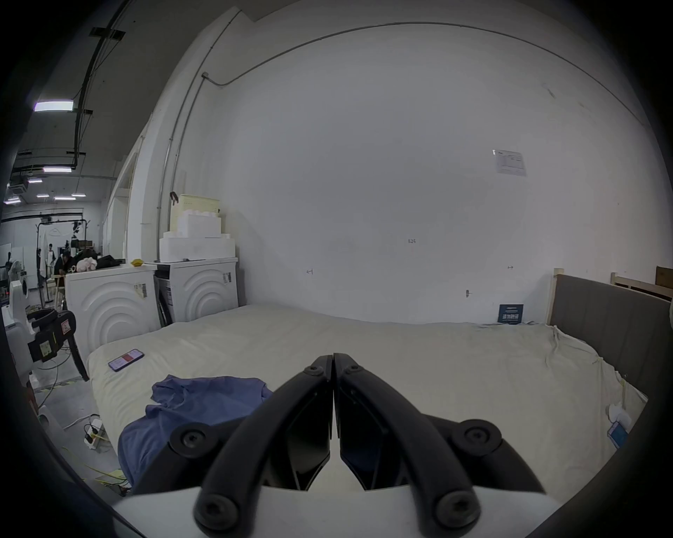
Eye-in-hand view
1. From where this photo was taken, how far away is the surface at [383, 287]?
114.7 centimetres
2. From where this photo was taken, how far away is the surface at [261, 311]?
119.2 centimetres
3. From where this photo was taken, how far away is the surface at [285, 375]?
56.1 centimetres
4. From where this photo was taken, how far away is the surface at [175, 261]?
95.4 centimetres
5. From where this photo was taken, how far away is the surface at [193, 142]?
154.9 centimetres
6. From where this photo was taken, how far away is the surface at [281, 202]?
136.1 centimetres
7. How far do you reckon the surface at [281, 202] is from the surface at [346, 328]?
97.2 centimetres
